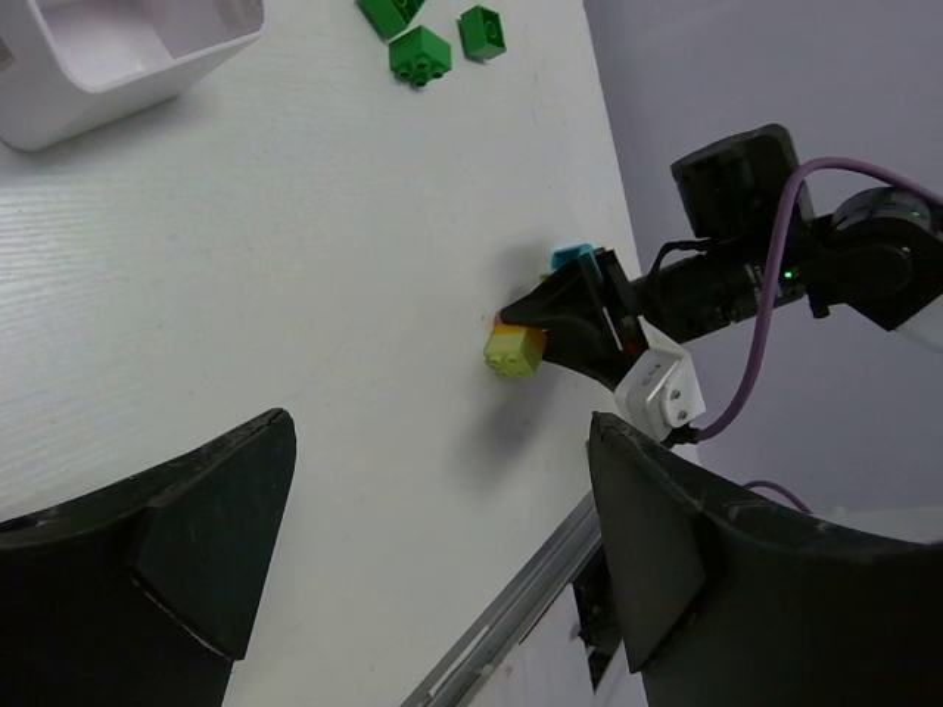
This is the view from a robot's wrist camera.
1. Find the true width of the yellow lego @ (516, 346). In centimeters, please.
The real-world width of the yellow lego @ (516, 346) is close to 4.4 centimeters.
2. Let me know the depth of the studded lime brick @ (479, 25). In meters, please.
The distance from the camera to the studded lime brick @ (479, 25) is 0.462 meters.
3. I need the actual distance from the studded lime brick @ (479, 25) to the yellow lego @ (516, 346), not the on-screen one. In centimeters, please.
The segment joining the studded lime brick @ (479, 25) and the yellow lego @ (516, 346) has a length of 26.1 centimeters.
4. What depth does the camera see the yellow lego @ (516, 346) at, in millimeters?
The depth of the yellow lego @ (516, 346) is 448 millimeters.
